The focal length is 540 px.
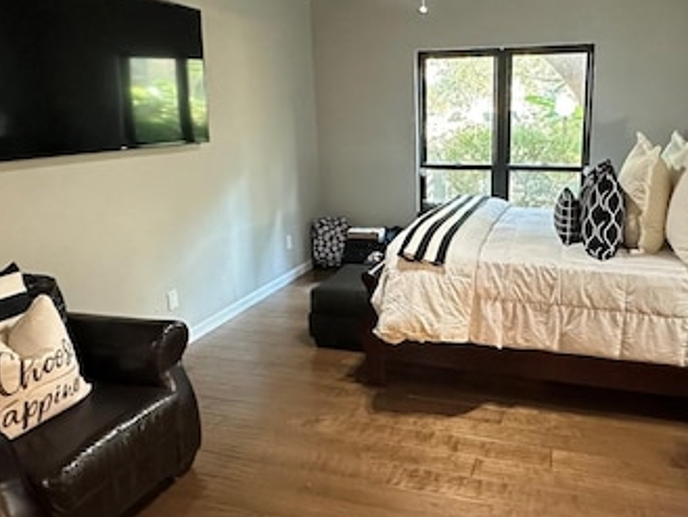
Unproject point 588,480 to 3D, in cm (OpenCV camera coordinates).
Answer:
(102, 91, 217)

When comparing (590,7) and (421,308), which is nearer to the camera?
(421,308)

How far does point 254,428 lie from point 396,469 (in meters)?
0.77

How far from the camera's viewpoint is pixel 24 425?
6.45 feet

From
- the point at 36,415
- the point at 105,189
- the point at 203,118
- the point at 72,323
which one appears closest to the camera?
the point at 36,415

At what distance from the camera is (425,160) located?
506 cm

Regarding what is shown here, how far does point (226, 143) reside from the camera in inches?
158

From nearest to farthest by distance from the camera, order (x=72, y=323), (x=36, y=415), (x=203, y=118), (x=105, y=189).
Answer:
(x=36, y=415) < (x=72, y=323) < (x=105, y=189) < (x=203, y=118)

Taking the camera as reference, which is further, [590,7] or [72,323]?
[590,7]

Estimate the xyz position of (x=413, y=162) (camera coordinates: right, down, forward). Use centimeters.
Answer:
(69, -92, 503)

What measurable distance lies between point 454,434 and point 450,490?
404 mm

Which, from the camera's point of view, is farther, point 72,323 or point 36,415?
point 72,323

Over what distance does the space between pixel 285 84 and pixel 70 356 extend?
3.20 metres

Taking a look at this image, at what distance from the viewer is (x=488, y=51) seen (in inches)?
178

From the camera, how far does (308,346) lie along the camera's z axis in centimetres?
363

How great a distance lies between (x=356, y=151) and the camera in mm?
5232

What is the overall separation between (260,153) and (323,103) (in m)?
1.12

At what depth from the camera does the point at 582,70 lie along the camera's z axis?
168 inches

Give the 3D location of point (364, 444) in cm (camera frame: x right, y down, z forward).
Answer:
(12, 84, 254)

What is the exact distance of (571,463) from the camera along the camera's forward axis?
228 cm

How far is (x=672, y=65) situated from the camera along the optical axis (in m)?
3.95

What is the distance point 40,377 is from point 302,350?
1.75 metres

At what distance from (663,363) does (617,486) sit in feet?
2.13
